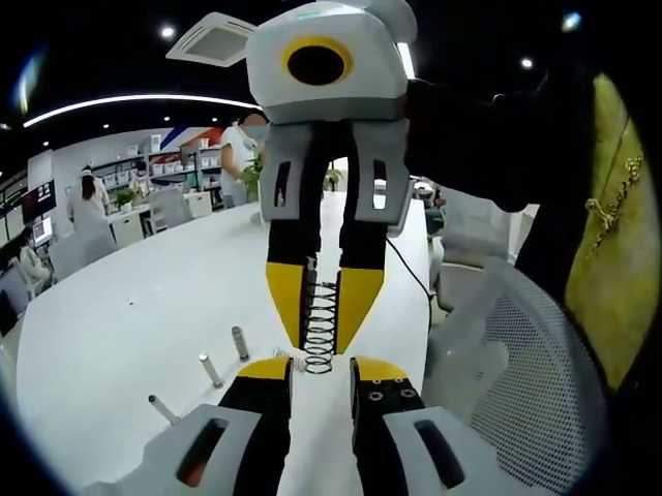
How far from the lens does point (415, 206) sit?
1442 mm

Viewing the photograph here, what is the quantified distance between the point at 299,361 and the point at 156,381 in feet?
0.72

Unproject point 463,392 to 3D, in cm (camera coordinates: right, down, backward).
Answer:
(17.2, 16.8, -19.4)

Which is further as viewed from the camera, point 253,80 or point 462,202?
point 462,202

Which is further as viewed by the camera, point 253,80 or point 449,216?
point 449,216

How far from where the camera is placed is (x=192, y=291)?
0.43m

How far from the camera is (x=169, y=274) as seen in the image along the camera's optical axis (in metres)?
0.50

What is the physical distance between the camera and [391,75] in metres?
0.07

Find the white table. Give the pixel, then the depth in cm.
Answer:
(156, 300), 38.6 cm

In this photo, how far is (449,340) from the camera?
0.27 metres

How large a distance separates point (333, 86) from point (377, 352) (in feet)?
1.03

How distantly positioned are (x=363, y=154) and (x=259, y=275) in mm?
458

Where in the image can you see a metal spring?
(320, 316)

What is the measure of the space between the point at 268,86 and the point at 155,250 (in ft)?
2.89

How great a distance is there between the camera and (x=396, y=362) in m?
0.27

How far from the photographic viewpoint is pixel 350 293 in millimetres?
101

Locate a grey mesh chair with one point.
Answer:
(538,382)

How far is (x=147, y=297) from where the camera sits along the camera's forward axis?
0.39m

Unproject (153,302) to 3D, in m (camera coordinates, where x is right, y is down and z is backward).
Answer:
(-0.392, 0.102, -0.377)

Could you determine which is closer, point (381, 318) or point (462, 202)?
point (381, 318)
